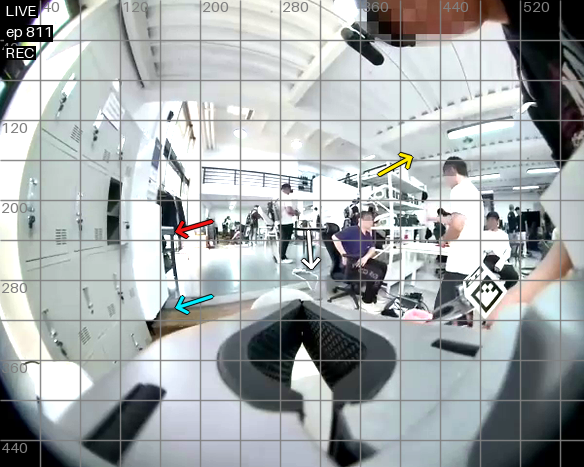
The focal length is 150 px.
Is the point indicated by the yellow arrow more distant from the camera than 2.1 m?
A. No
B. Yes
B. Yes
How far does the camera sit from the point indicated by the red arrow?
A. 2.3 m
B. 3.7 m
A. 2.3 m
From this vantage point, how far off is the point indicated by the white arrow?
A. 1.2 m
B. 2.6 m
B. 2.6 m
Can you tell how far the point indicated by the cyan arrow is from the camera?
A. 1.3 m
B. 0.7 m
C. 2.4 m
A. 1.3 m
